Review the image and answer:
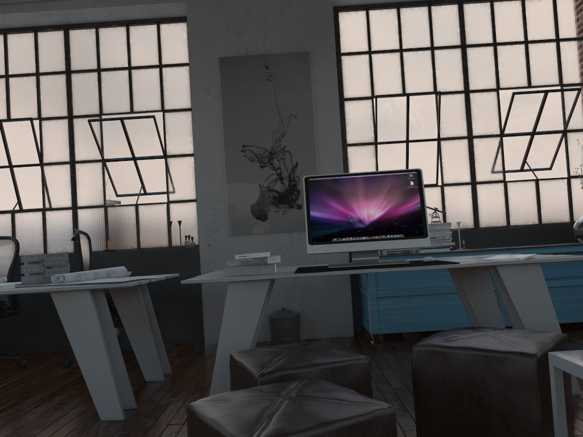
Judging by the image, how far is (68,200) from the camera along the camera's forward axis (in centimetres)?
496

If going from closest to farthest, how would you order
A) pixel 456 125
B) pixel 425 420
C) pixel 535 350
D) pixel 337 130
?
1. pixel 535 350
2. pixel 425 420
3. pixel 337 130
4. pixel 456 125

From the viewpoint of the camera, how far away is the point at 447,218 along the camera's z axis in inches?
193

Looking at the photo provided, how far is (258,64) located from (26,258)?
8.64ft

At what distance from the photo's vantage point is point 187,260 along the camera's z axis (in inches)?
188

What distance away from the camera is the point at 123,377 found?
9.06ft

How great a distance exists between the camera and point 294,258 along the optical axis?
181 inches

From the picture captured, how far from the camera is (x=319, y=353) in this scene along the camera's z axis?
195cm

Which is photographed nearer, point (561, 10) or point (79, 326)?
point (79, 326)

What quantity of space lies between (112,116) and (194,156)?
2326 centimetres

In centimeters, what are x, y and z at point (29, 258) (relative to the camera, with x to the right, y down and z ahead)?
(-162, 16, 313)

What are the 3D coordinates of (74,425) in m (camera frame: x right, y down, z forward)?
(-1.09, 0.97, 2.54)

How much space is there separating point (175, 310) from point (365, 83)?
9.38 ft

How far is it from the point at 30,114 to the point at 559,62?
5.22 meters

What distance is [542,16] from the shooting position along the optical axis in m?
4.95

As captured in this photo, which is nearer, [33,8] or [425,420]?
[425,420]

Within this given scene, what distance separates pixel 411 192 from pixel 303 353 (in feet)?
4.68

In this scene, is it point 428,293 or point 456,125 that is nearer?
point 428,293

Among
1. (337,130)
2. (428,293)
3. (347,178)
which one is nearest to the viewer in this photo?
(347,178)

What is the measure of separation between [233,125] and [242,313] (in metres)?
2.47

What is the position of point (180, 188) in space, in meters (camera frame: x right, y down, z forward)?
(-1.09, -0.44, 4.95)

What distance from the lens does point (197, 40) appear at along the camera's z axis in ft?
15.3

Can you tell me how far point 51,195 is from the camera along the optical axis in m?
4.96
